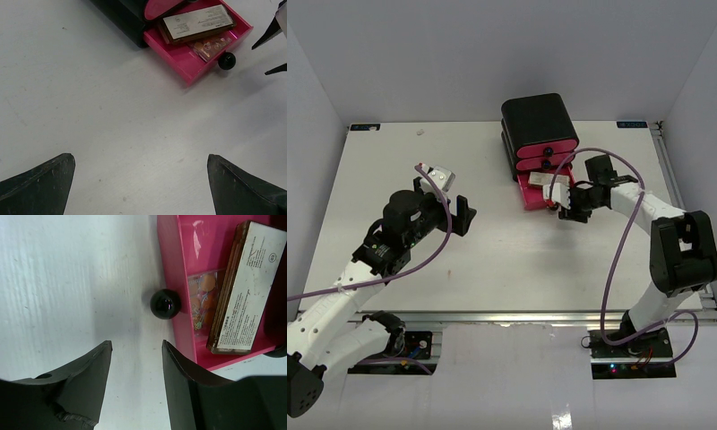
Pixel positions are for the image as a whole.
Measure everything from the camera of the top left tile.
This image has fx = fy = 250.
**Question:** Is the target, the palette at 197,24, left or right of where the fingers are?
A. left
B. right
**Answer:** B

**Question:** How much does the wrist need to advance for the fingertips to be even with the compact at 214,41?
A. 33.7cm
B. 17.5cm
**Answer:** A

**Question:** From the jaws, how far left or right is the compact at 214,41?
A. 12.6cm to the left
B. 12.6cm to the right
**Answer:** B

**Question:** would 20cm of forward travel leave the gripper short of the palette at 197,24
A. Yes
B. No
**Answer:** A

